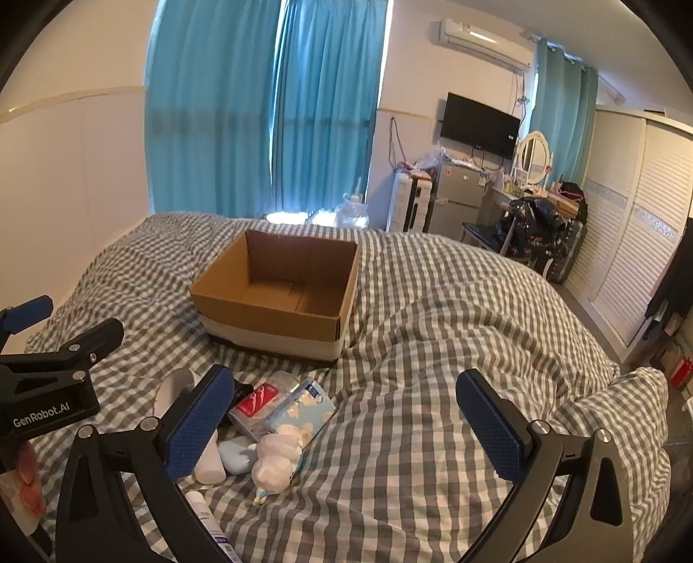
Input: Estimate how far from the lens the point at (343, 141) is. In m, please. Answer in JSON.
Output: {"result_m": 2.138}
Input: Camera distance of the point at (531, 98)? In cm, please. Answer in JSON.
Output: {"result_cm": 153.5}
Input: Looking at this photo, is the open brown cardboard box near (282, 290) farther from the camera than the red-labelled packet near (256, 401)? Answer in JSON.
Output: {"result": true}
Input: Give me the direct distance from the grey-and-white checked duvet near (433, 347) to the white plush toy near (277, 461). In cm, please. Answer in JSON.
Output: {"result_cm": 21.5}
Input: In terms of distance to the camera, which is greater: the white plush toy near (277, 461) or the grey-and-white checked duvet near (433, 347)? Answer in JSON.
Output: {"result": "grey-and-white checked duvet"}
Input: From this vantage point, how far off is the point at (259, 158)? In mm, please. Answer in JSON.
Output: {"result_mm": 1983}
